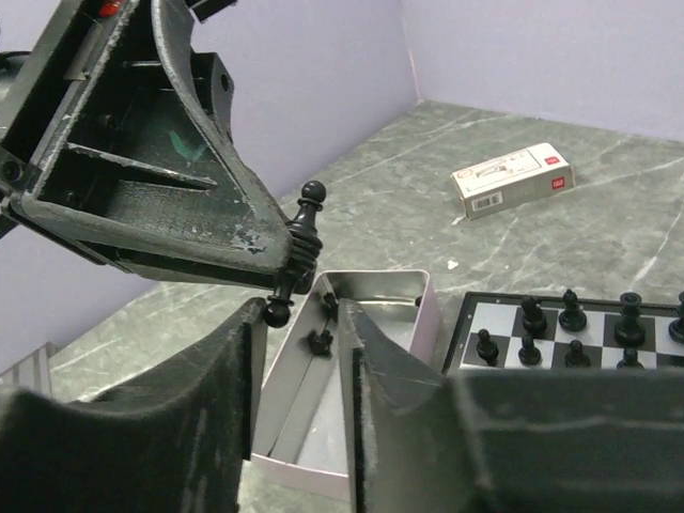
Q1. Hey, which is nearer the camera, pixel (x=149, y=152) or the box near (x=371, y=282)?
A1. Pixel (x=149, y=152)

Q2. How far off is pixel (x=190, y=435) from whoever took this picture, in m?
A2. Roughly 0.073 m

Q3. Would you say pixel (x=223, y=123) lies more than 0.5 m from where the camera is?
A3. No

